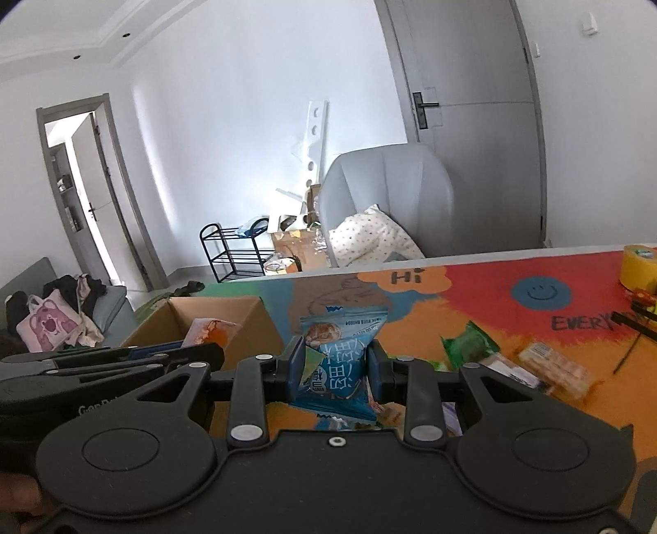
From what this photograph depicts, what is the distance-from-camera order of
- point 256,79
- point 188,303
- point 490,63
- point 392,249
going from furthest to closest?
point 256,79 > point 490,63 > point 392,249 > point 188,303

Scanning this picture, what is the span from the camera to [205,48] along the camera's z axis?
173.0 centimetres

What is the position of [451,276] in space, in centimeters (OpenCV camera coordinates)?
(18.3, 1.0, 47.1)

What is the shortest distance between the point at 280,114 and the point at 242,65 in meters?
0.50

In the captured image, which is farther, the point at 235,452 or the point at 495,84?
the point at 495,84

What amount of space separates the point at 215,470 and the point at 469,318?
37.9cm

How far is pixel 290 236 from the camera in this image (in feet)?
6.28

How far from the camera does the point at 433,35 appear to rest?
1.36m

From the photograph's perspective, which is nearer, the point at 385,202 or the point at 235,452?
the point at 235,452

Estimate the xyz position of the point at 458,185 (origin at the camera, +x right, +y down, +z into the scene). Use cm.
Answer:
(76.6, -54.1, 178.4)

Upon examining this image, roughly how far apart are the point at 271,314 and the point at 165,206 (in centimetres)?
263.0

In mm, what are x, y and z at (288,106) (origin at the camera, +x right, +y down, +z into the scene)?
(-327, -1099, 1831)

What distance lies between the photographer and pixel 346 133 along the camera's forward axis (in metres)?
1.83

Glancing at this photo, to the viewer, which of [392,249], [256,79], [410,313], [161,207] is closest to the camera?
[410,313]

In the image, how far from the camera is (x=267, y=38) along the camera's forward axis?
1.62 metres

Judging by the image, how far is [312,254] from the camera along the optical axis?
76.62 inches

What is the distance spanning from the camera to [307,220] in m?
1.96

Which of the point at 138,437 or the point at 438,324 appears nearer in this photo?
the point at 138,437

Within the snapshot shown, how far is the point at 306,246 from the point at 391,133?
2.936 feet

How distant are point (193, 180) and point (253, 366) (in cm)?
264.9

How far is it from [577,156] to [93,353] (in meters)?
1.71

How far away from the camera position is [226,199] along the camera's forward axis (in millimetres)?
2310

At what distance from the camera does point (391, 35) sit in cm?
143.0
